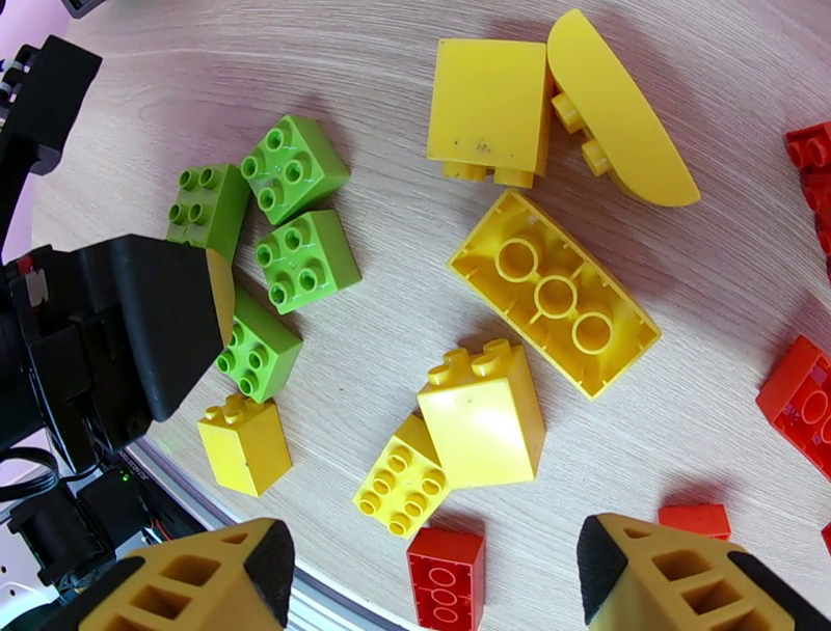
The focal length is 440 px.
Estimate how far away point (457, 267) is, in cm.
13.4
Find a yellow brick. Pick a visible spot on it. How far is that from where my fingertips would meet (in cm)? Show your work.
Where the fingertips would meet: at (440, 544), depth: about 9.0 cm
Yellow brick: at (480, 406), depth: about 13.5 cm
Forward = object depth - fingertip depth = 13.5 - 9.0 = 4.5 cm
Right of the fingertips: about 1.3 cm
Down from the fingertips: about -2.5 cm
Total distance = sqrt(forward^2 + right^2 + down^2) = sqrt(4.5^2 + 1.3^2 + (-2.5)^2) = 5.3 cm
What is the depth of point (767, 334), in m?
0.12
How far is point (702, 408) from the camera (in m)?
0.14
